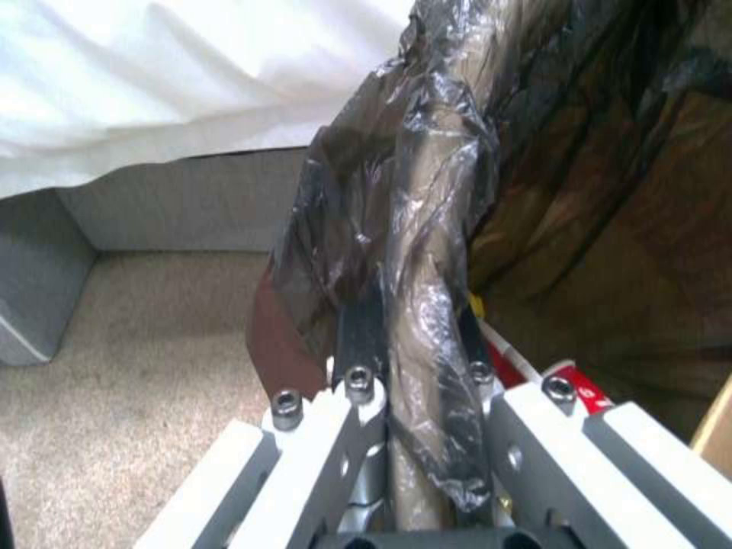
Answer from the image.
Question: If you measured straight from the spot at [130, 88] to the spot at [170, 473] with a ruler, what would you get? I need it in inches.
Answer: 13.5 in.

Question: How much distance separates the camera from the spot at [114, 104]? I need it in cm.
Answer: 25.5 cm.

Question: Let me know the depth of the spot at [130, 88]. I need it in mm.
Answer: 249 mm.

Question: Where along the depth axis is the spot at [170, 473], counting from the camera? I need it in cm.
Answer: 44.5 cm.

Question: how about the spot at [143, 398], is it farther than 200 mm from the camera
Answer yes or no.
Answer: Yes.

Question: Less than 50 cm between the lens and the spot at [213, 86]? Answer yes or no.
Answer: Yes.

